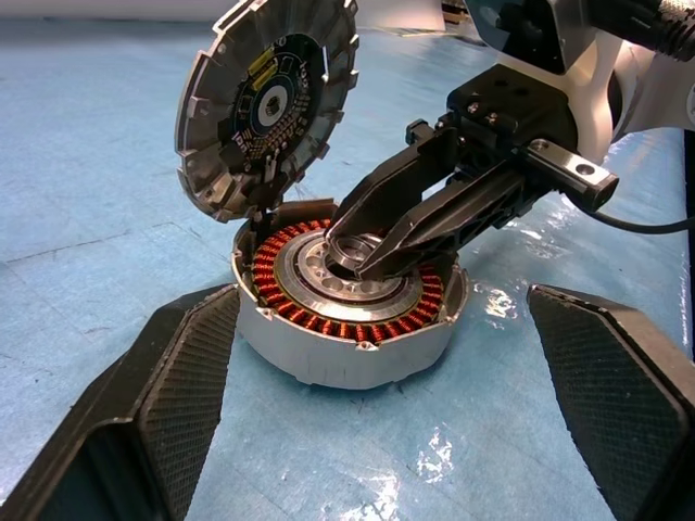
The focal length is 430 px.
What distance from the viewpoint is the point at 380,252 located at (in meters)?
0.161

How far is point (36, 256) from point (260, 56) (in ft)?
0.453

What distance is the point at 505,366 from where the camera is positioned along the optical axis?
0.188m

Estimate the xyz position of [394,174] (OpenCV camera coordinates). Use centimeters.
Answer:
(2.0, -3.7, 17.7)

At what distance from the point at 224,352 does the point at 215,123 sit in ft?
0.246

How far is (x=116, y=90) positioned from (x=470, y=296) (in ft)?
1.122

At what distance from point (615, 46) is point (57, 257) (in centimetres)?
24.4

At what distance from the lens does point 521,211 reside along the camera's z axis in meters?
0.182

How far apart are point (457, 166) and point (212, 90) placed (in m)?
0.112

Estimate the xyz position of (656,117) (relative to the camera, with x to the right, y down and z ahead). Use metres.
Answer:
(0.153, -0.072, 0.209)

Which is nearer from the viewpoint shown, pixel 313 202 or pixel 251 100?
pixel 251 100

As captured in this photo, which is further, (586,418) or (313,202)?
(313,202)

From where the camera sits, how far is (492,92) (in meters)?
0.174

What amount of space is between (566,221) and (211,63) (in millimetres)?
278

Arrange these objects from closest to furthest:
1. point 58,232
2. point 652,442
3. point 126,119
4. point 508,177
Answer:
1. point 652,442
2. point 508,177
3. point 58,232
4. point 126,119

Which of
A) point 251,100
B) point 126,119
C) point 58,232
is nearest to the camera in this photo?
point 251,100

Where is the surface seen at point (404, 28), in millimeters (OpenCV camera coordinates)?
(127, -519, 939)

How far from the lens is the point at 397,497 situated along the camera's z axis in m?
0.134

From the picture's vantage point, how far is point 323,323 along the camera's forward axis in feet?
0.495

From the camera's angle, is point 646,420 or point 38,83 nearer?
point 646,420

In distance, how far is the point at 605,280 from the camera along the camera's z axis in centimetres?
25.7

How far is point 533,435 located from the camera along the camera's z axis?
6.37 inches

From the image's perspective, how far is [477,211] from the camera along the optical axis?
6.27 inches
